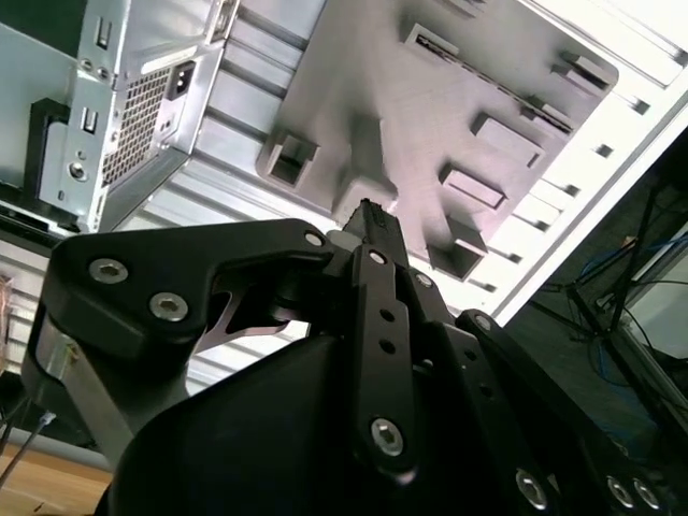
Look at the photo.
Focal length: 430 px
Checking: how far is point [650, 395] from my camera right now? 958 millimeters
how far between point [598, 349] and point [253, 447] 1740 millimeters
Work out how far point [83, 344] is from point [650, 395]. 1196 millimeters
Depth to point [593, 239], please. 1276 millimeters
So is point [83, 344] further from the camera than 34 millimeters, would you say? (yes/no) yes
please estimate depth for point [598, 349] 1503 millimeters
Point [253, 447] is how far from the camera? 62 millimeters
